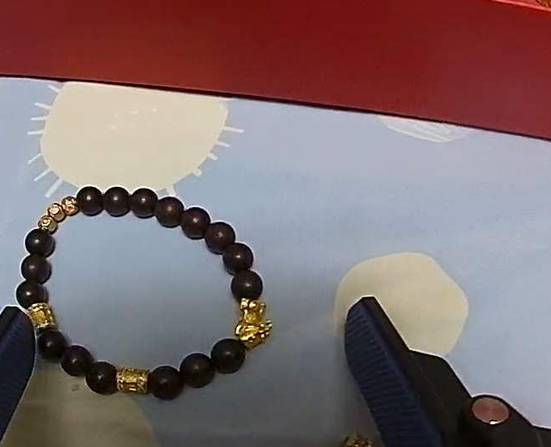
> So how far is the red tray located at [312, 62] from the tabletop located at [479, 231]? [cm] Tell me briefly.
Roughly 6.6 cm.
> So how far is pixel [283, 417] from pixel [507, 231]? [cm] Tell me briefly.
Roughly 7.9 cm.
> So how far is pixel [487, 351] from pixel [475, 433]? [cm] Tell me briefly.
Roughly 5.1 cm.
